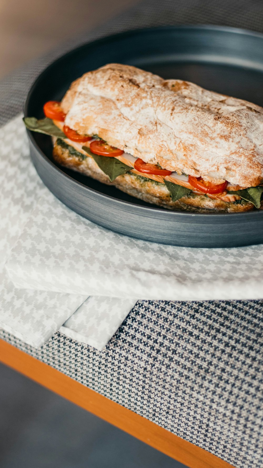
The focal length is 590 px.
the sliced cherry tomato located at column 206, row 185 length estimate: 3 cm
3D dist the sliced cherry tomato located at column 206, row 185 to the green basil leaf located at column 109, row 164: 8 cm
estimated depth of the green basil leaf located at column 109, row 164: 50 cm
